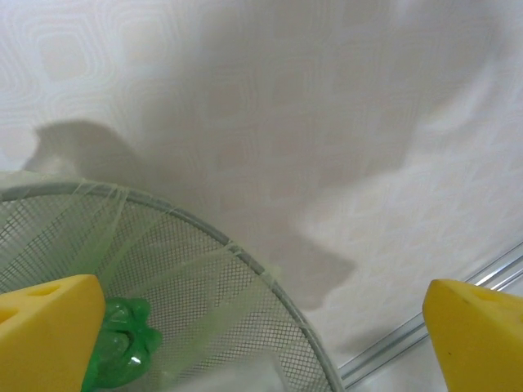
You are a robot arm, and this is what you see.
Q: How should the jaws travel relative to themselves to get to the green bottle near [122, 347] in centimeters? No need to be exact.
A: 10 to the left / 13 down / 7 forward
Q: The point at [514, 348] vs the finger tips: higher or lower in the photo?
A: lower
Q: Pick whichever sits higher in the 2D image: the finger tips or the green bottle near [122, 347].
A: the finger tips
